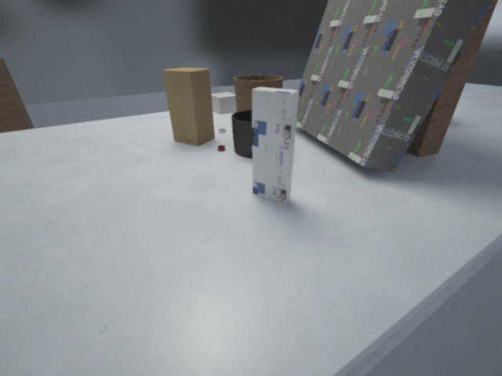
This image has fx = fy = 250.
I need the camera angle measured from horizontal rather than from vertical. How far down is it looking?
About 30°.
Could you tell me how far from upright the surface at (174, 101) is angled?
About 0°.
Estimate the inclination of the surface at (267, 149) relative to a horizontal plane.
About 90°.
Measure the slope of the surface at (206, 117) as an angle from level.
About 90°.
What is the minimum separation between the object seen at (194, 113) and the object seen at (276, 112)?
About 0.14m.
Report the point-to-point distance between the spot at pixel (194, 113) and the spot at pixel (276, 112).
About 0.16m.
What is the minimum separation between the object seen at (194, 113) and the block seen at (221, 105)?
About 0.12m.
